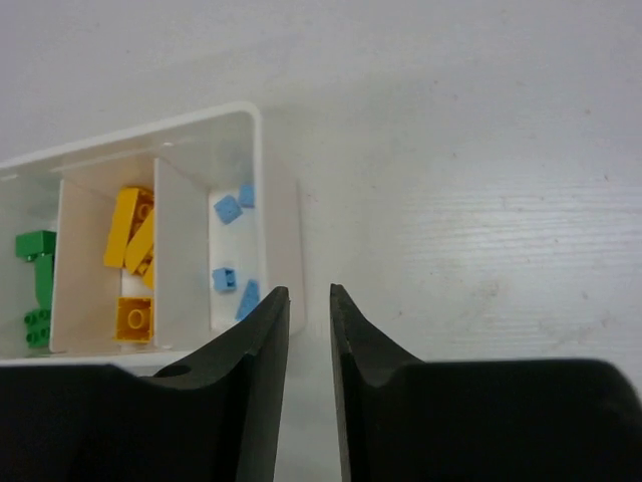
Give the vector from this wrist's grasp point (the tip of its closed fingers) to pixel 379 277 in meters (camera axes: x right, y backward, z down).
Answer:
(0.045, -0.129, 0.004)

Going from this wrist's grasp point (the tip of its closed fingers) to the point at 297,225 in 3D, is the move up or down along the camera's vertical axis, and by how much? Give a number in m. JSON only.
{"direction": "up", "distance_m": 0.033}

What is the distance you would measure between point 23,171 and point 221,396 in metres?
0.302

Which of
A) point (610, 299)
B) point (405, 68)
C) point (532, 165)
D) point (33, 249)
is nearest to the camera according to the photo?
point (610, 299)

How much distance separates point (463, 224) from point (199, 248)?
0.193 metres

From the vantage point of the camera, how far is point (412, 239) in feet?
0.906

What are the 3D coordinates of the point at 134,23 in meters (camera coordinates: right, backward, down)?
(-0.188, -0.391, -0.220)

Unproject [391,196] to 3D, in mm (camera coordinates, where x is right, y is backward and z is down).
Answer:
(49, -286, -34)

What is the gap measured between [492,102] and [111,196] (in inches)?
12.08

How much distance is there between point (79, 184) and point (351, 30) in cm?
24.6

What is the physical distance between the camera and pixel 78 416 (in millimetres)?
34

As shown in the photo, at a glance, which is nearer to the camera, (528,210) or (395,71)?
(528,210)

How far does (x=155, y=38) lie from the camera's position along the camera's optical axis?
1.244 feet

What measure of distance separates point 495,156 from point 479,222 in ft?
0.155

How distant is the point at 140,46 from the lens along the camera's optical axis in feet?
1.258

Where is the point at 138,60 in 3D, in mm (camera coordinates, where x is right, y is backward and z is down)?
(-179, -381, -178)

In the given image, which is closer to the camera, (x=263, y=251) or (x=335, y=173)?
(x=263, y=251)

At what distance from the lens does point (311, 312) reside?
0.288m

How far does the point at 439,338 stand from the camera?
260 millimetres

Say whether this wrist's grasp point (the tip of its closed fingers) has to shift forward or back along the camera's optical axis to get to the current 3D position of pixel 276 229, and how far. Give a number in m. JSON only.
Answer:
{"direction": "forward", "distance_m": 0.082}

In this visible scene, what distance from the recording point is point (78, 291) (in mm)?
291

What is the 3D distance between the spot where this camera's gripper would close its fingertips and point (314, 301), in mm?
142

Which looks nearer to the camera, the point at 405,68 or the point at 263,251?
the point at 263,251

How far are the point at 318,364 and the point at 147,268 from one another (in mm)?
142

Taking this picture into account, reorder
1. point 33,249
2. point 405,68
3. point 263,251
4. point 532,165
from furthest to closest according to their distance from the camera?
1. point 33,249
2. point 405,68
3. point 532,165
4. point 263,251

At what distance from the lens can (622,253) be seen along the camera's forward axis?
23.8 centimetres

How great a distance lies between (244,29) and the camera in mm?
350
